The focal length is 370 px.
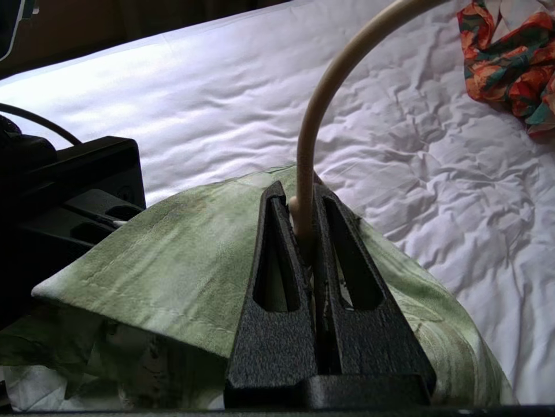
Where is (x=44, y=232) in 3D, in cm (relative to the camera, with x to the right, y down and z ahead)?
(-7.6, 0.8, 11.9)

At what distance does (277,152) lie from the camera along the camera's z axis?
656mm

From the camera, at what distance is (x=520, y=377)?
0.531m

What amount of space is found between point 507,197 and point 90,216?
0.731 meters

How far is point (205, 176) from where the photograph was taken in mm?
618

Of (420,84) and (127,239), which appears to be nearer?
(127,239)

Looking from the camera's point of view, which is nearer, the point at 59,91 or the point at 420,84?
the point at 59,91

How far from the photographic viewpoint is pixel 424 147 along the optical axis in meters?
0.707

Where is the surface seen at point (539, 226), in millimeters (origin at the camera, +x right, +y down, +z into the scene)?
(461, 32, 656)

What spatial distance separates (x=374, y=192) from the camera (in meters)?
0.645

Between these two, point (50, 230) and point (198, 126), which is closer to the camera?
point (50, 230)

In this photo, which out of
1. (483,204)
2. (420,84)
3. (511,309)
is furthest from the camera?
(420,84)

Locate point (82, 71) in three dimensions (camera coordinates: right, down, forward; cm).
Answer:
(-35.2, -24.7, 66.6)

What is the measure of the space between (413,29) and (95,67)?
683mm

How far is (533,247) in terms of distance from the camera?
63.5 cm

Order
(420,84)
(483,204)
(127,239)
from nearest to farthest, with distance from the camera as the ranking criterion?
1. (127,239)
2. (483,204)
3. (420,84)

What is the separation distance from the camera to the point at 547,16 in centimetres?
71.3

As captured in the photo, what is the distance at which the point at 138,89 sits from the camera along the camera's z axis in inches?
26.37

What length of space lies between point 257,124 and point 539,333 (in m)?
0.562

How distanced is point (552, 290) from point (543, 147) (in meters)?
0.303

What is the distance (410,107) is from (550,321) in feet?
1.446

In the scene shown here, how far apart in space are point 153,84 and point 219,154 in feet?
0.628

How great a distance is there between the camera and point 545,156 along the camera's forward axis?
0.733m
